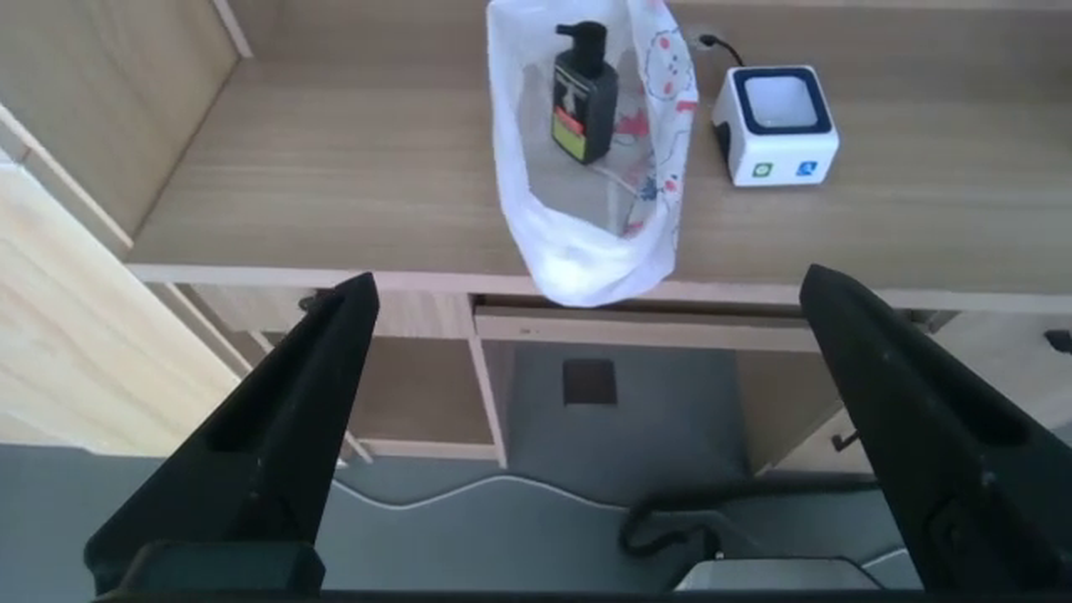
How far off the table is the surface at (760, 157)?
1.6 inches
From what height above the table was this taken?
16.0 inches
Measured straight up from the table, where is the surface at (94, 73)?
4.4 inches
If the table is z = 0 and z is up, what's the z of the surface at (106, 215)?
1.1 inches
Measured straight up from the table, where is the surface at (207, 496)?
13.0 inches
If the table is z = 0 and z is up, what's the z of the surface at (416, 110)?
0.0 inches
